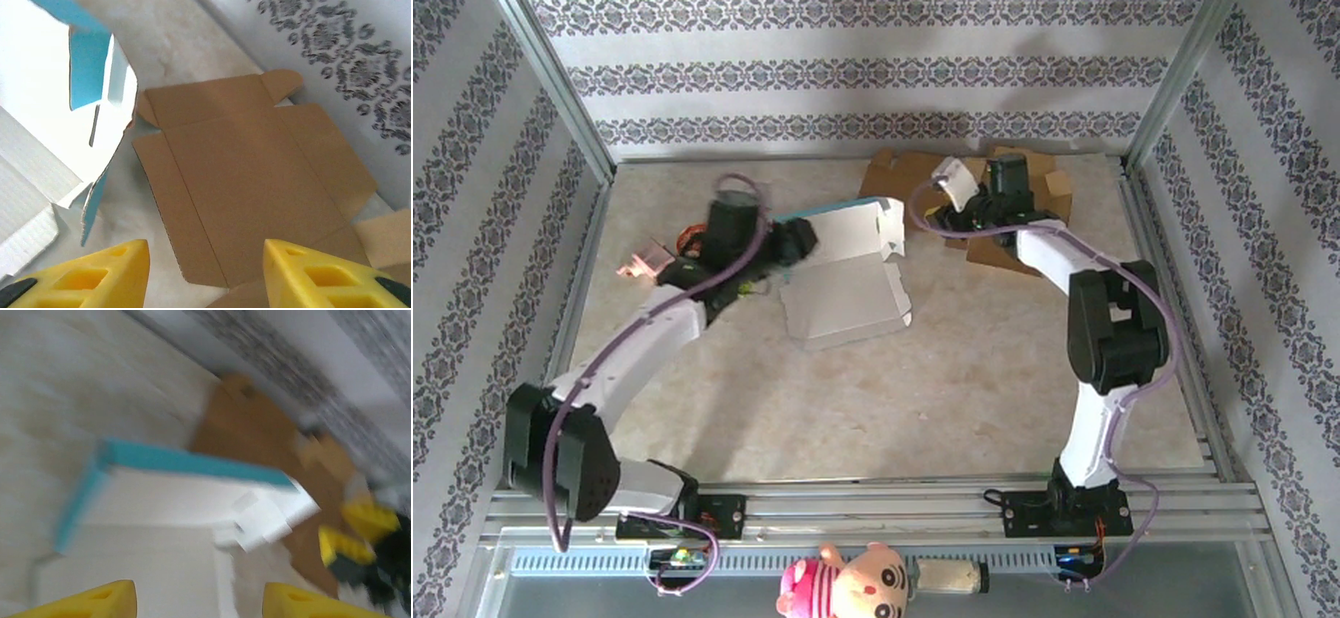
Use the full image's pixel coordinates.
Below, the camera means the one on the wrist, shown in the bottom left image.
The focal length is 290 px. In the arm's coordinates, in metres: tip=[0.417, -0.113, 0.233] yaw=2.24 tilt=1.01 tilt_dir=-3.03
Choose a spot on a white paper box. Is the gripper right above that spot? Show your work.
White paper box: at (181, 510)
Going straight down, the gripper lands at: (38, 591)
Error right in the image ≈ 0.115 m
Error up in the image ≈ 0.085 m
Image right, in the arm's axes = (cos(yaw), sin(yaw)) = (cos(2.24), sin(2.24)) = (-0.620, 0.784)
Image up, in the arm's axes = (-sin(yaw), cos(yaw)) = (-0.784, -0.620)
Move = error right · image right + error up · image up = 0.115 · (-0.620, 0.784) + 0.085 · (-0.784, -0.620) = (-0.138, 0.037) m
Goal = tip + move = (0.417, -0.113) + (-0.138, 0.037) = (0.279, -0.076) m
Distance to move = √((-0.138)² + 0.037²) = 0.143 m
Lined up (within 0.02 m)? 0.143 ≥ 0.02, so no
